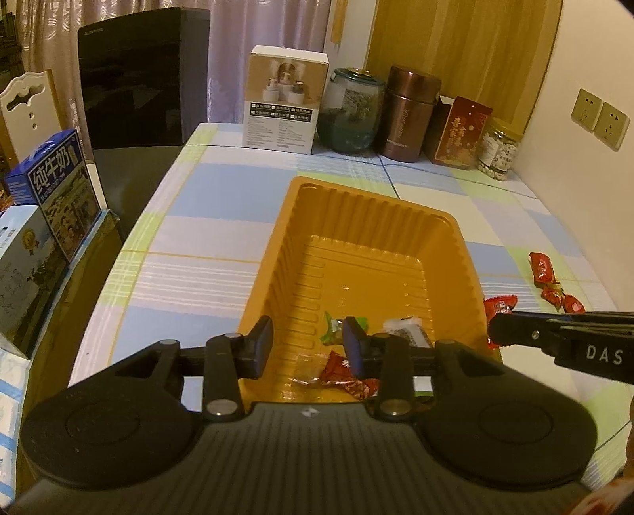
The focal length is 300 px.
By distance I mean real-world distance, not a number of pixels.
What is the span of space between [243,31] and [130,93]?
0.834 m

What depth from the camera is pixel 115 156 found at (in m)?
0.687

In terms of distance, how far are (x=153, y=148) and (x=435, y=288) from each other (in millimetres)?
748

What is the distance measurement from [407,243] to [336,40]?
0.783 m

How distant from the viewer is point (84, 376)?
0.190 meters

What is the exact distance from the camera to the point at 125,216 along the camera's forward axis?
833mm

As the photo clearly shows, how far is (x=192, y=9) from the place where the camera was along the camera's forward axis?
50.7cm

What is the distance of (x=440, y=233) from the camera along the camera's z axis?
0.345m

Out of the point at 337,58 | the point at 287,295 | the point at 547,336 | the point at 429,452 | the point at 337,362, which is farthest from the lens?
the point at 337,58

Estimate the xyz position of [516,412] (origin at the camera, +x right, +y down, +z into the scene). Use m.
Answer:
(0.048, 0.038, 0.048)

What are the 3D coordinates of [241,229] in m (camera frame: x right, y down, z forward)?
(-0.082, -0.026, 0.359)

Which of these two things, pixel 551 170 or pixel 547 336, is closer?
pixel 547 336

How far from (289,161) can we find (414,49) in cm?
38.1

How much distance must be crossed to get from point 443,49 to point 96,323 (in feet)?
2.534

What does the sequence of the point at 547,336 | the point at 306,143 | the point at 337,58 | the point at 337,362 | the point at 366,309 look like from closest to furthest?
the point at 547,336
the point at 337,362
the point at 366,309
the point at 306,143
the point at 337,58

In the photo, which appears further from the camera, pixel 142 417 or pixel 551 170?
pixel 551 170

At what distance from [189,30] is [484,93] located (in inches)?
29.26

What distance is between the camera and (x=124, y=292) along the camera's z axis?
26.5 cm

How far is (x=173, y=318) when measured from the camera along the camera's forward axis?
0.839 ft

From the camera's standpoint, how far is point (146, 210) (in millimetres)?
360

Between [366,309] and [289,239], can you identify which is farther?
[366,309]

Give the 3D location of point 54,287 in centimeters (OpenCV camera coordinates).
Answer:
(-60.4, 8.9, 50.9)

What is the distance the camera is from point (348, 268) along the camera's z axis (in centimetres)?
33.9
